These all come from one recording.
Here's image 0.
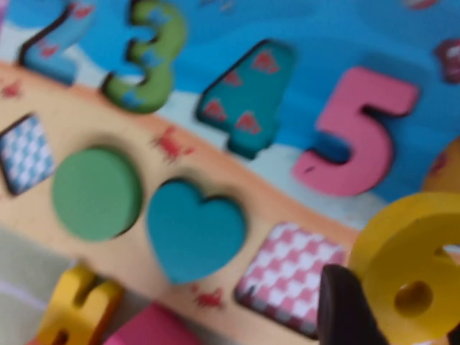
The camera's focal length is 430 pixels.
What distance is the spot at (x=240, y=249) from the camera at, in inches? 5.5 inches
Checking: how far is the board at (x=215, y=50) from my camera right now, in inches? 5.5 inches
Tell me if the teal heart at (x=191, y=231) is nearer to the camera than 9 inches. yes
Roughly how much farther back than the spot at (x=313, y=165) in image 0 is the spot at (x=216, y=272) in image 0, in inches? 0.9 inches
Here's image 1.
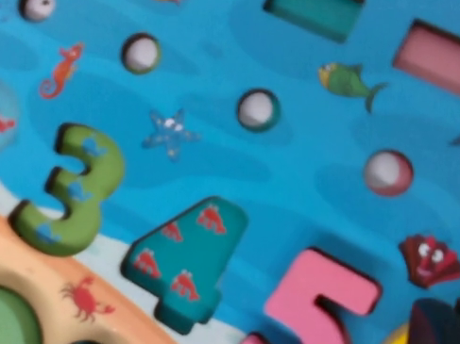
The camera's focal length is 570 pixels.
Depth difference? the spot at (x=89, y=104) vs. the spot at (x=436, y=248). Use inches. 0.9 inches
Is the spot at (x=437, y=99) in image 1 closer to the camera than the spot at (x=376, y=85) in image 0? no
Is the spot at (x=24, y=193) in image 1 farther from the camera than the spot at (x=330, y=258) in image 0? yes
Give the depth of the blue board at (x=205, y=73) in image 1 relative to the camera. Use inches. 6.1 inches
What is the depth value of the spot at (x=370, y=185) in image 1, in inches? 5.7 inches
